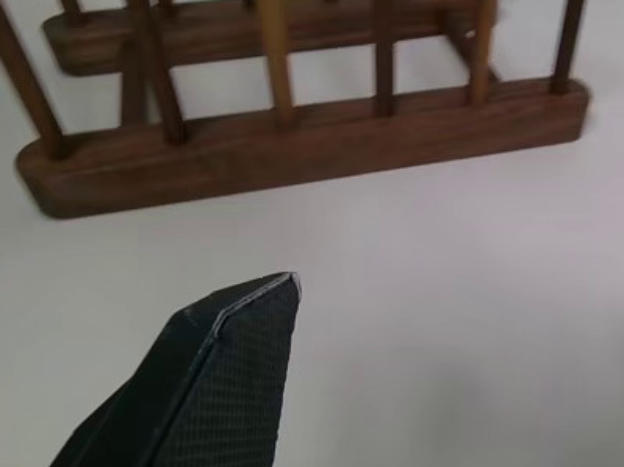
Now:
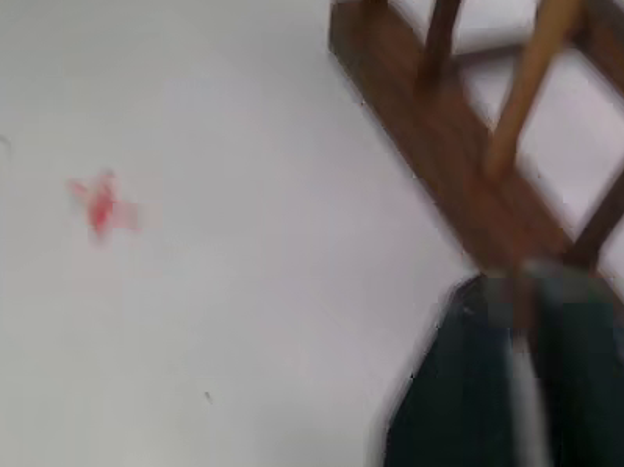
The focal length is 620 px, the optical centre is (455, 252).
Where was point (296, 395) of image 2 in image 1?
[55, 434]
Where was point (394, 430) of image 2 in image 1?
on the gripper
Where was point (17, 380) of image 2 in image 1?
out of view
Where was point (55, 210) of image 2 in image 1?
out of view
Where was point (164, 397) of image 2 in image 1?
out of view
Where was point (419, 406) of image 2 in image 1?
on the gripper
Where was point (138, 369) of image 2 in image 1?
out of view
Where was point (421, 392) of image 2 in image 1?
on the gripper
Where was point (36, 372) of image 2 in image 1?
out of view
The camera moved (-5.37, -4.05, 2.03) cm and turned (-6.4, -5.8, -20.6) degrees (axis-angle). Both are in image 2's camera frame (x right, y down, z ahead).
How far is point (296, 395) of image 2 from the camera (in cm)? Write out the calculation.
Same point in image 1: (55, 434)
Lens distortion: small
Corrected for the turn = (55, 434) rotated by (6.4, 5.8, 20.6) degrees = (119, 225)
Parallax in x = 119 - 296 = -177 px
Pixels from centre = 119 - 455 = -336 px
Depth = (focal length * move right - pixels from centre * move ahead) / parallax = (620 * (-5.37) - (-336) * 2.03) / (-177) = (-3329.4 - (-682.08)) / (-177) = -2647.32 / (-177) = 15.0 cm
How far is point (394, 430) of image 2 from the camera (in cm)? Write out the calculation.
Same point in image 1: it moves with the camera, so can't triangulate
Depth ≈ 6.8 cm
